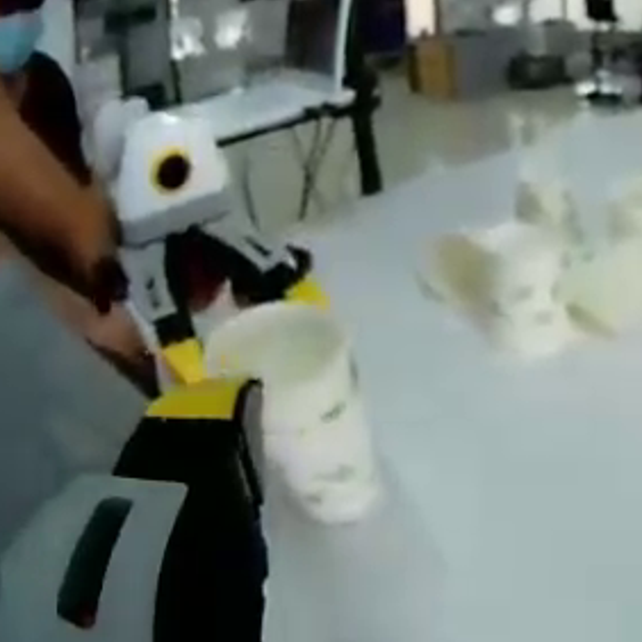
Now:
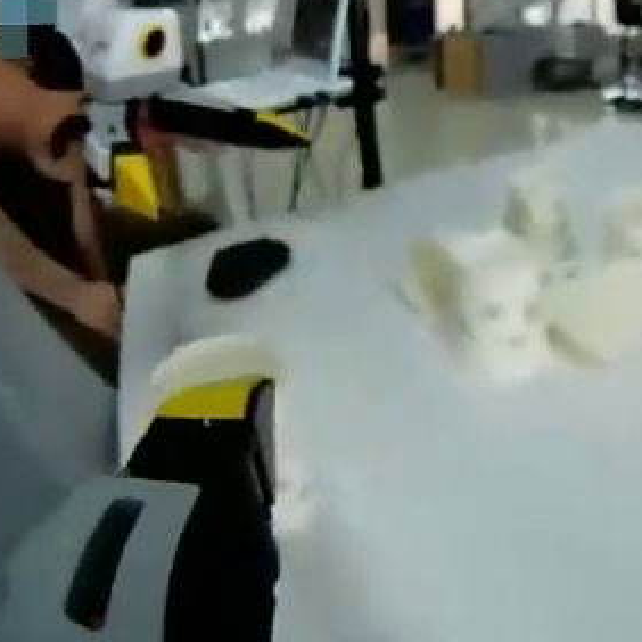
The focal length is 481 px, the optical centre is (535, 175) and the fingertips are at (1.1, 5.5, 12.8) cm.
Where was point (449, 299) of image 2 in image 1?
[479, 286]
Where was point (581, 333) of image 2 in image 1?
[598, 310]
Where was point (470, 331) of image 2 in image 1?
[503, 312]
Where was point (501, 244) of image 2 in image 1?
[520, 234]
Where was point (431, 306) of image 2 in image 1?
[457, 294]
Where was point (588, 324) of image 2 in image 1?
[603, 302]
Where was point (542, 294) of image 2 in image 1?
[564, 275]
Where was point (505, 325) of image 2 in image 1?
[535, 304]
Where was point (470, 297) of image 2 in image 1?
[502, 281]
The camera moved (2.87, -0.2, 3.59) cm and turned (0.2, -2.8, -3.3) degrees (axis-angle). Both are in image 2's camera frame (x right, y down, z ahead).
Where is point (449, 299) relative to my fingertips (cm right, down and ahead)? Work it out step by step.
Match in image 1: (479, 286)
Lens distortion: small
Without the rotation = (479, 286) rotated by (-0.2, 2.8, 3.3) degrees = (496, 285)
Parallax in x = 496 - 449 = 47 px
Pixels from centre = 496 - 535 = -39 px
Depth = (focal length · move right - pixels from centre · move ahead) / parallax = (481 · 2.87 - (-39) · 3.59) / 47 = (1380.47 - (-140.01)) / 47 = 1520.48 / 47 = 32.4 cm
Right of the camera ≈ -5.9 cm
Down from the camera ≈ 8.6 cm
Offset = (right, down, depth) - fingertips = (-5.9, 8.6, 32.4) - (1.1, 5.5, 12.8) = (-7.0, 3.1, 19.6) cm
Would the fingertips close on that exact spot? no
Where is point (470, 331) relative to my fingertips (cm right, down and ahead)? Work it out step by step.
Match in image 1: (503, 312)
Lens distortion: small
Without the rotation = (503, 312) rotated by (-0.2, 2.8, 3.3) degrees = (519, 312)
Parallax in x = 519 - 470 = 49 px
Pixels from centre = 519 - 535 = -16 px
Depth = (focal length · move right - pixels from centre · move ahead) / parallax = (481 · 2.87 - (-16) · 3.59) / 49 = (1380.47 - (-57.44)) / 49 = 1437.91 / 49 = 29.3 cm
Right of the camera ≈ -4.1 cm
Down from the camera ≈ 10.0 cm
Offset = (right, down, depth) - fingertips = (-4.1, 10.0, 29.3) - (1.1, 5.5, 12.8) = (-5.2, 4.5, 16.5) cm
Would the fingertips close on that exact spot? no
